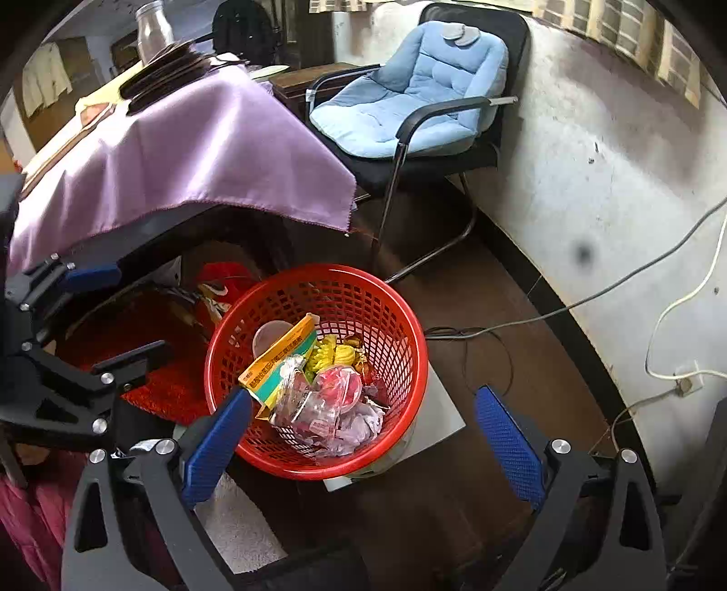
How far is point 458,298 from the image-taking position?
93.3 centimetres

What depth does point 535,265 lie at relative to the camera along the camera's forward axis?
2.719ft

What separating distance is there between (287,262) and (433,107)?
43.2 cm

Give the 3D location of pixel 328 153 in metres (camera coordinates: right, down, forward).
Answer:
(-0.036, -0.149, 0.236)

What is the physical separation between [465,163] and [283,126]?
0.630 meters

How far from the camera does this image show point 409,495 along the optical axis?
631 mm

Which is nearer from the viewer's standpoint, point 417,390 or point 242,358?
point 417,390

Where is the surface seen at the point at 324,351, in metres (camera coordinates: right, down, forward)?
(-0.046, 0.046, 0.306)

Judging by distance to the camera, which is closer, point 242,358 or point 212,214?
point 212,214

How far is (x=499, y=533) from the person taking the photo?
538mm

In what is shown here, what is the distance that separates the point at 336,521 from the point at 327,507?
0.154 ft

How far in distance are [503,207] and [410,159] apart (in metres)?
0.462

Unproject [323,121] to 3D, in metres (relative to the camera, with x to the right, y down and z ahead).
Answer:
(-0.127, -0.566, 0.695)

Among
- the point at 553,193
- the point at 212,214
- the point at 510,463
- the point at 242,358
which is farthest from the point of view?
the point at 553,193

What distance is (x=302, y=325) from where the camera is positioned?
286mm

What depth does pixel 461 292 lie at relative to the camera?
0.944 meters

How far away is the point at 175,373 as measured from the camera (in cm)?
34.3

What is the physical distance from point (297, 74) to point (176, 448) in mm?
1735

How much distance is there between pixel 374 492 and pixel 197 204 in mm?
749

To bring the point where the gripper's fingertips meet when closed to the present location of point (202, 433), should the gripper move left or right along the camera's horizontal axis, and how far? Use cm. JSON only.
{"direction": "left", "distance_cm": 5.2}

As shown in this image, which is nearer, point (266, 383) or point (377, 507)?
point (266, 383)

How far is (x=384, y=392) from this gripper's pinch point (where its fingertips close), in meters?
0.208

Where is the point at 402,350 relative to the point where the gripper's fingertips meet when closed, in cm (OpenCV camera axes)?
(3.6, 0.3, 14.3)

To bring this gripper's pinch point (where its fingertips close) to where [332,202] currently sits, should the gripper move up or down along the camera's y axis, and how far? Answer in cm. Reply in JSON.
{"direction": "up", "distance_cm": 14.1}

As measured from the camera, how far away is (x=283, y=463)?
0.204 metres

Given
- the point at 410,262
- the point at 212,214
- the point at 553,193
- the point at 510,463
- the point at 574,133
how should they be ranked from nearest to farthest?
the point at 510,463 < the point at 212,214 < the point at 574,133 < the point at 553,193 < the point at 410,262

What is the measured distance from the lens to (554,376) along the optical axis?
767 millimetres
